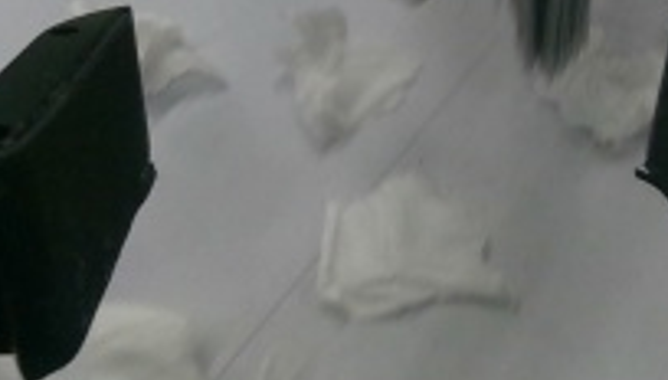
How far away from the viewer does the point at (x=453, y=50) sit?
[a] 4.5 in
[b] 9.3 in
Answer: [b]
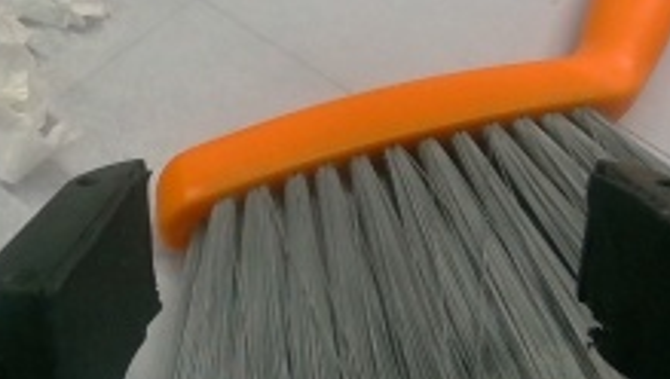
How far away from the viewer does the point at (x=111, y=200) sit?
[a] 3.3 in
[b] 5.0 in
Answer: [a]
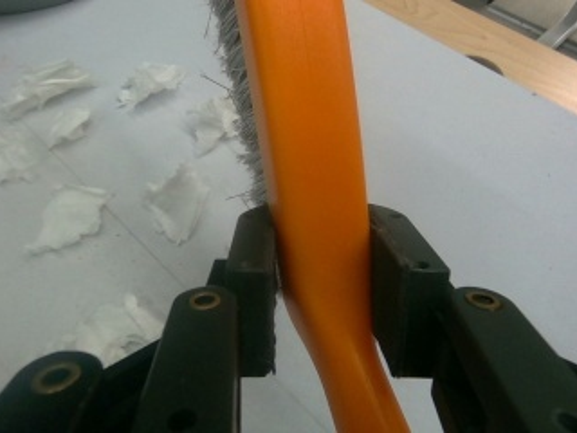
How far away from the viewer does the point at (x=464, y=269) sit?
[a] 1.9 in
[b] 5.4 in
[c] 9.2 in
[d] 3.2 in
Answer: [c]
